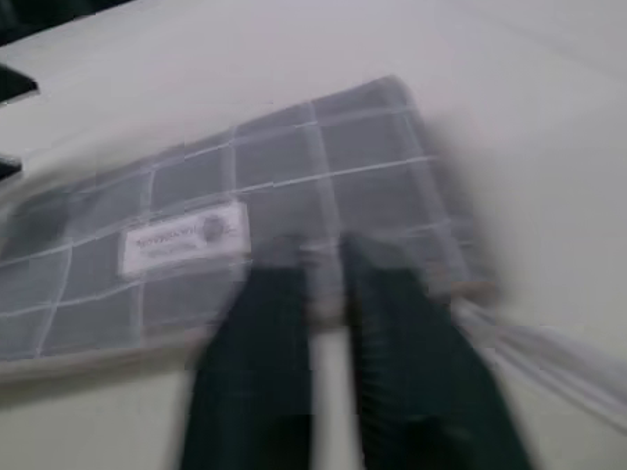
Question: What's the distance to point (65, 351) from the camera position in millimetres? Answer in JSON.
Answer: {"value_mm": 201}

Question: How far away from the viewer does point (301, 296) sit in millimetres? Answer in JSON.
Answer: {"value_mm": 77}

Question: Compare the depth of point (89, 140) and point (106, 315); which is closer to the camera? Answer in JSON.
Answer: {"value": "point (106, 315)"}

